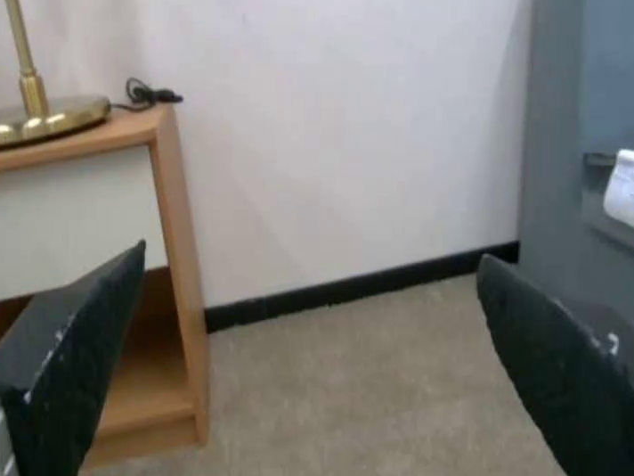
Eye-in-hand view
(1) Estimate how far from the lens the spot at (238, 297) is. Answer in a sentence.
Solution: The distance from the camera to the spot at (238, 297) is 1055 mm.
(2) Measure the straight-line distance from the spot at (513, 255) to the spot at (398, 162). Answer in a sentence.
Solution: The distance from the spot at (513, 255) to the spot at (398, 162) is 383 mm.
(3) Tell me if the spot at (258, 190) is beyond 800 mm from the camera. Return a boolean.
Solution: True
(4) Say whether the spot at (245, 369) is located less than 1400 mm from the camera that shot this. Return a boolean.
Solution: True
(5) depth of the spot at (513, 255)
Answer in a sentence.
Solution: The range from the camera to the spot at (513, 255) is 1194 mm.
